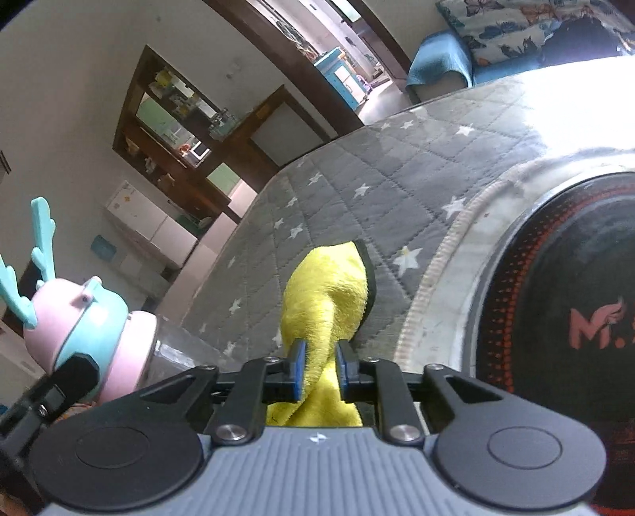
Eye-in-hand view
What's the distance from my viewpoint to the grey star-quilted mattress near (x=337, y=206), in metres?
0.343 m
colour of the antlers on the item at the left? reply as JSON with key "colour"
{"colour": "light blue"}
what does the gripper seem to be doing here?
Picking up a yellow cloth
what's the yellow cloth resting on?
The yellow cloth is on the grey quilted cover with white stars.
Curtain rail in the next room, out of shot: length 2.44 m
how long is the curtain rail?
2.44 m
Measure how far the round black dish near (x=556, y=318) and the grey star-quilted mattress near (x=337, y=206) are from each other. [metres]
0.266 m
